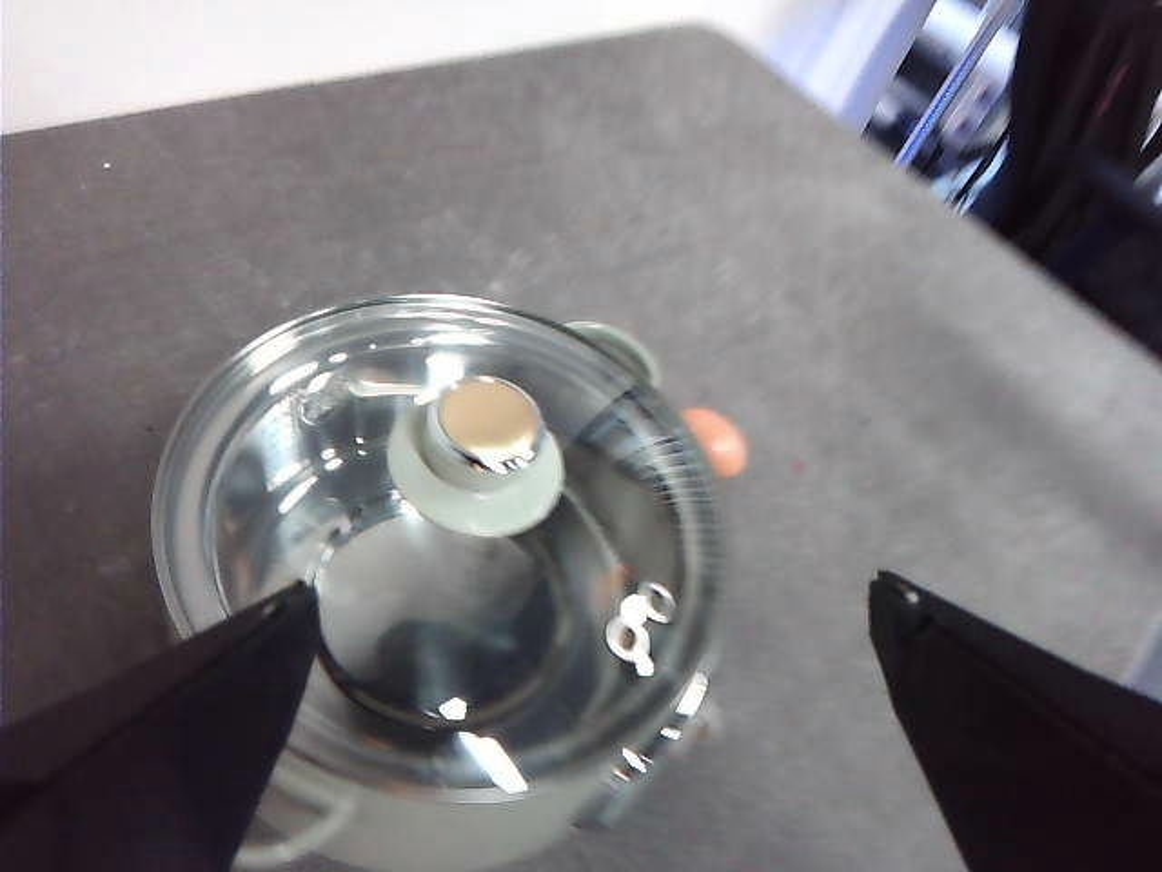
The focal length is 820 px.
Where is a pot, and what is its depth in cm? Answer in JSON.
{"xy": [543, 825], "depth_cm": 30.1}
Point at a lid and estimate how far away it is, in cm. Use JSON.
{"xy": [327, 544], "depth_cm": 44.2}
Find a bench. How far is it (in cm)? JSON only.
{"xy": [456, 162], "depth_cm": 71.4}
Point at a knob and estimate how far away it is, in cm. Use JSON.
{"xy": [482, 453], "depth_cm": 30.3}
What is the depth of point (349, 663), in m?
0.415
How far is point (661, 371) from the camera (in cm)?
62.8
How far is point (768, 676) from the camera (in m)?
0.497
